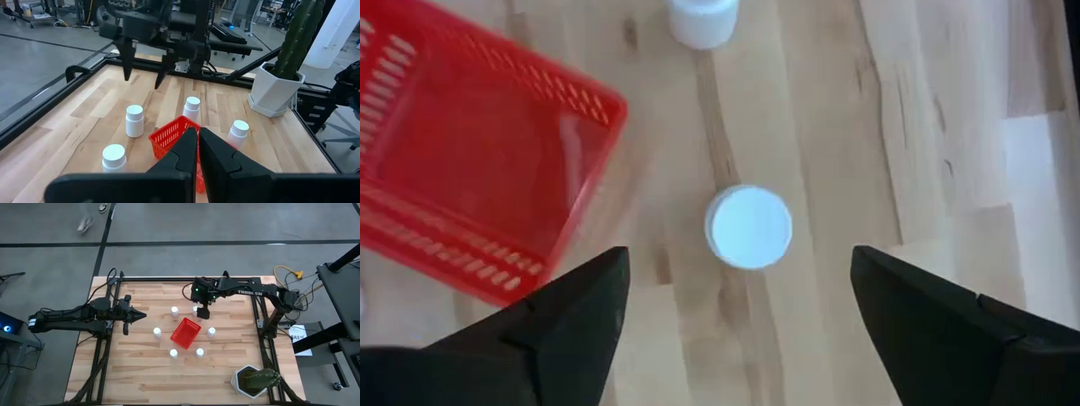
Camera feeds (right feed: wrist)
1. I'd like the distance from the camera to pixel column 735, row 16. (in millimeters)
220
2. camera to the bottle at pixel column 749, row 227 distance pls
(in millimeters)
172
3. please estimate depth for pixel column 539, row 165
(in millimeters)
233
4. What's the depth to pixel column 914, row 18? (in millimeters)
249
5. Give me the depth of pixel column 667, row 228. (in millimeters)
240
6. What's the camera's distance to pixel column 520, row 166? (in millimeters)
233
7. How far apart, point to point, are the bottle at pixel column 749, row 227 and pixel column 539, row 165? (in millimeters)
140
